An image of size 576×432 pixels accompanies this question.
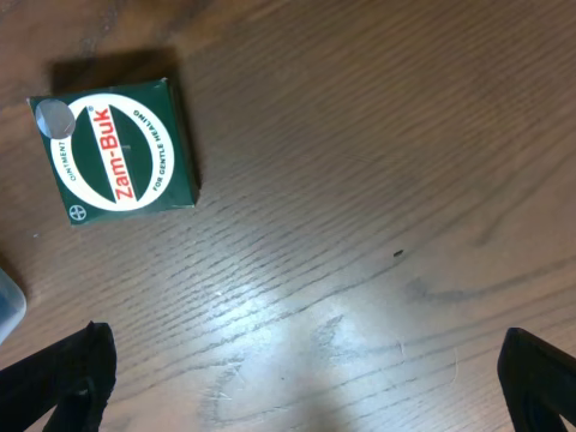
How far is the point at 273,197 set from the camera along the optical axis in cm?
22.7

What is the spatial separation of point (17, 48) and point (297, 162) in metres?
0.15

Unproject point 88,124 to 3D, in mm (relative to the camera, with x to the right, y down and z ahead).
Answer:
(-90, -41, 178)

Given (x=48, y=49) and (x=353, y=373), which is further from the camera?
(x=353, y=373)

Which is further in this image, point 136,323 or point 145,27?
point 136,323

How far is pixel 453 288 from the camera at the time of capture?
258mm

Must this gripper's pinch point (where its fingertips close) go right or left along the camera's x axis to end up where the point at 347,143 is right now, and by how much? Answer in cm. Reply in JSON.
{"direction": "right", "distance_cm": 3.0}

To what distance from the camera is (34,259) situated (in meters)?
0.23

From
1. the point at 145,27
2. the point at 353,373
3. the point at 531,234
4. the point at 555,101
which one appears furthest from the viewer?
the point at 353,373

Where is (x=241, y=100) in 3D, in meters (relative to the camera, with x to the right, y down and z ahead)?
(-0.024, -0.061, 0.207)

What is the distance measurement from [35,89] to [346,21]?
16.0cm

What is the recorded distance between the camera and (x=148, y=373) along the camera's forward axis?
0.858ft

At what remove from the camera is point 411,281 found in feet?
0.83

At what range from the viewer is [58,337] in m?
0.25

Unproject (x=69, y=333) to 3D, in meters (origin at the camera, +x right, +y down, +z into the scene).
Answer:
(-0.135, 0.072, 0.246)

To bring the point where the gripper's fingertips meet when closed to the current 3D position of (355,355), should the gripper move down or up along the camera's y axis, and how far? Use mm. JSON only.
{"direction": "down", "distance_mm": 63}

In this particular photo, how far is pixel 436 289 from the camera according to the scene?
0.26 m

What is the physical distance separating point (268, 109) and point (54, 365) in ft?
0.53

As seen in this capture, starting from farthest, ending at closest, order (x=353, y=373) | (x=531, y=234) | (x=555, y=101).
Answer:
(x=353, y=373) > (x=531, y=234) > (x=555, y=101)

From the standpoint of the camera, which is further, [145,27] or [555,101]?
[555,101]

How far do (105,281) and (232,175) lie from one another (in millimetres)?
100

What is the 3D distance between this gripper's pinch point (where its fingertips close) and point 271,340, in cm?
17.3

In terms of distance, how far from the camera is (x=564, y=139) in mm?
229

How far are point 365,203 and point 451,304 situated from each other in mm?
100

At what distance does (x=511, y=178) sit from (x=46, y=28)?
26.7cm

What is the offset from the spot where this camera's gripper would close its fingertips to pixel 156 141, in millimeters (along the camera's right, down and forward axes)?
(-65, -69, 88)

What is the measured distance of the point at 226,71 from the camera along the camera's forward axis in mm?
202
